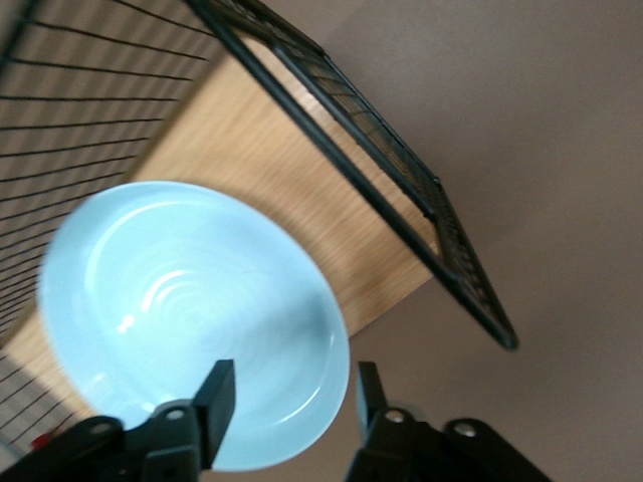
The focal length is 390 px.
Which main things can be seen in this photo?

Blue plate, wooden board, black wire rack, black gripper fingers

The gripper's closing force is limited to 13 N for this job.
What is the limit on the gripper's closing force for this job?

The closing force is limited to 13 N.

The spot at column 220, row 87: more than 19 inches from the lens or not? (Y/N)

N.

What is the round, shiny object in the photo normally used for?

Serving or holding food

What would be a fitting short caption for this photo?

Gripper above a light blue plate

